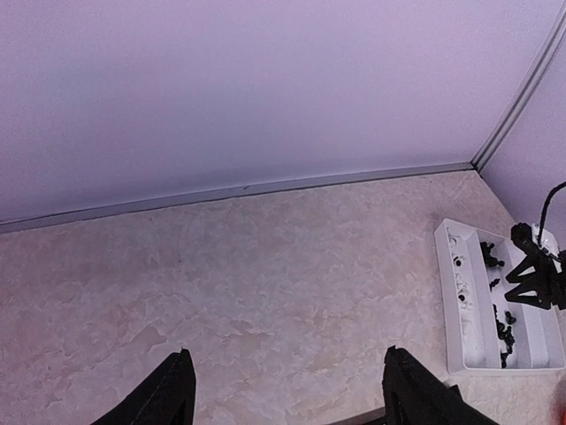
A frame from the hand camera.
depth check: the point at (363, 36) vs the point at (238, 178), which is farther The farther one is the point at (238, 178).
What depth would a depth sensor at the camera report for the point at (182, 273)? Around 0.384 metres.
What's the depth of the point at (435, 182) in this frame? It's about 0.619 metres away.
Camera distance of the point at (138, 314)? That's 0.336 metres.
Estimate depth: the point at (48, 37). Looks like 0.232 metres.
